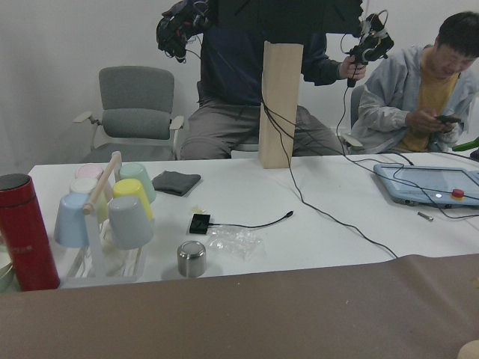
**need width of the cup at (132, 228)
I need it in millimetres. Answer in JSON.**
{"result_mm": 65}

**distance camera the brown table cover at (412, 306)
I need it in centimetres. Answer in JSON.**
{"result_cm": 50.9}

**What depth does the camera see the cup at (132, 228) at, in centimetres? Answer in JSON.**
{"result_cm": 62.9}

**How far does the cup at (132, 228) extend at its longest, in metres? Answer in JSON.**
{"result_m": 0.099}

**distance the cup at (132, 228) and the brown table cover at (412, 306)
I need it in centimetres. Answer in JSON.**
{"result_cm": 47.3}

